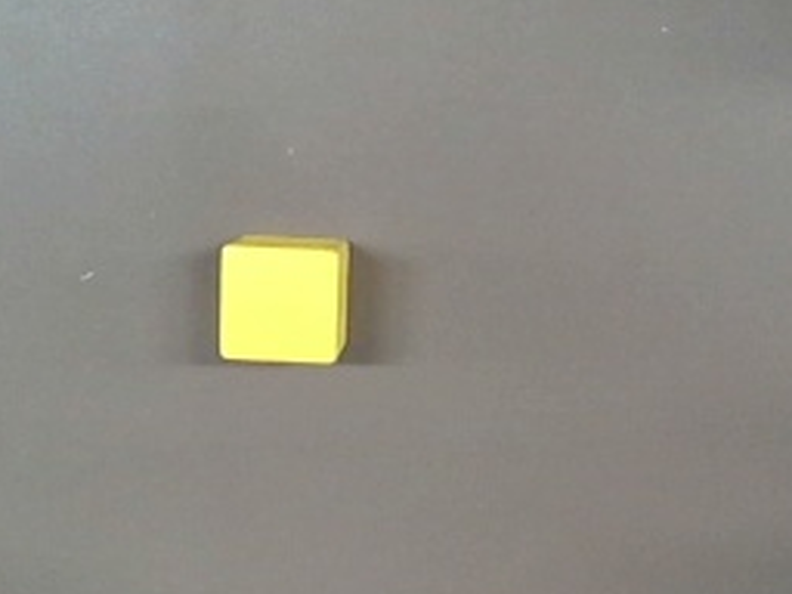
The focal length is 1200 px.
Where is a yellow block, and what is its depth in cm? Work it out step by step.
Pixel: (283, 301)
Endpoints: (218, 301), (348, 301)
Size in pixels = 348 - 218 = 130 px
True size ≈ 5.6 cm
Distance from the camera = focal length * true size / size in pixels = 1200 * 5.6 / 130 = 51.7 cm
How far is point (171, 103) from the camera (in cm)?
54.3
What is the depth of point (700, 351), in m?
0.561
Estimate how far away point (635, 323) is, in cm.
55.9
